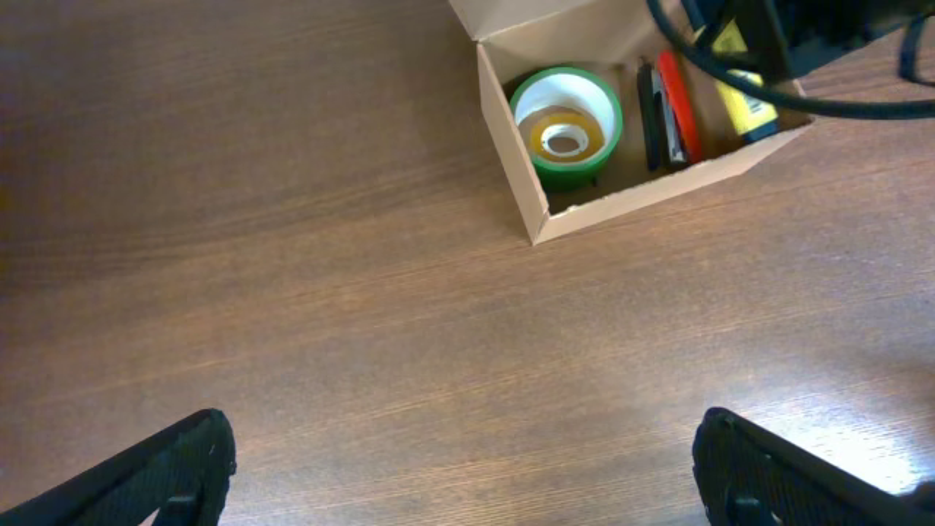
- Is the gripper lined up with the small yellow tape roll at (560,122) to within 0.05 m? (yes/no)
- no
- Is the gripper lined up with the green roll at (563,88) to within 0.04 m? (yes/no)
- no
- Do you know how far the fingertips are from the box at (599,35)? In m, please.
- 0.389 m
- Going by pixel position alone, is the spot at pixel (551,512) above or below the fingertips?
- below
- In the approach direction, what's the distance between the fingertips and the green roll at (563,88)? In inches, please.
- 13.4 in
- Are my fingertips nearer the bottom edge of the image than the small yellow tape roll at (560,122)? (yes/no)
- yes
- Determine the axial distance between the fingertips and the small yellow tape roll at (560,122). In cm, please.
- 35.3 cm
